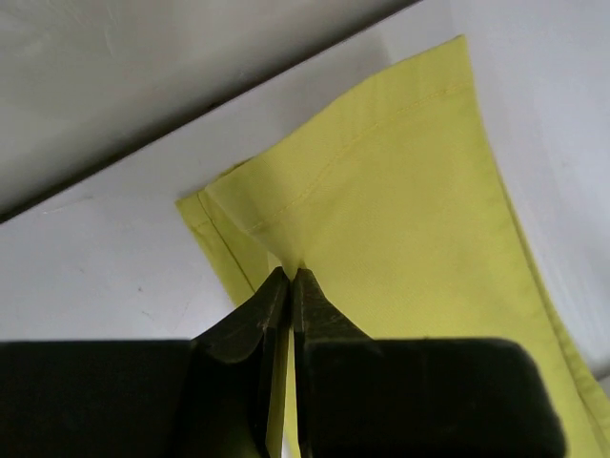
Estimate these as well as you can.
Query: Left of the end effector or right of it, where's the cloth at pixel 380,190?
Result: right
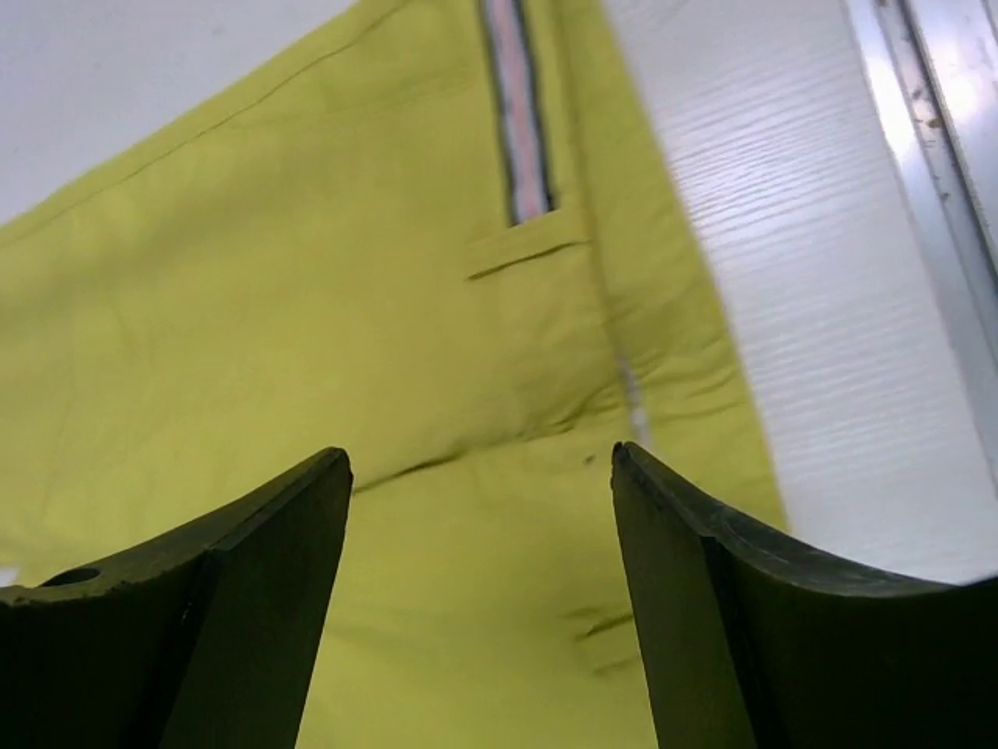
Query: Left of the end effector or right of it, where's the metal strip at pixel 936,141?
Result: right
